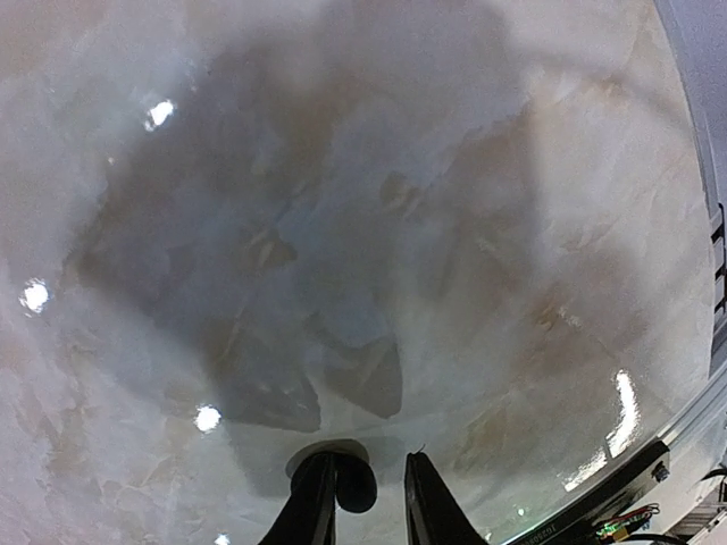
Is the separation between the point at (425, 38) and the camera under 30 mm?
no
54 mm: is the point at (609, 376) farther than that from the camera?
yes
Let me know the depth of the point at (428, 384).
105 mm
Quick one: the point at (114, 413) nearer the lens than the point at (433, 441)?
yes
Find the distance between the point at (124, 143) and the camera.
63 mm
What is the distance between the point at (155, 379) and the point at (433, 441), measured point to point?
87 mm
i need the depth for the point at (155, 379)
87 mm
